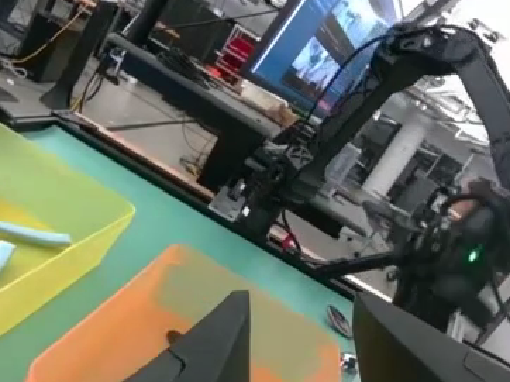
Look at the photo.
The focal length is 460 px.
For the fingertips to be even with the orange tray at [161, 324], the arm must advance 28 cm.
Pointing the fingers straight at the orange tray at [161, 324] calls for a shift of 11 cm to the left and 18 cm down.
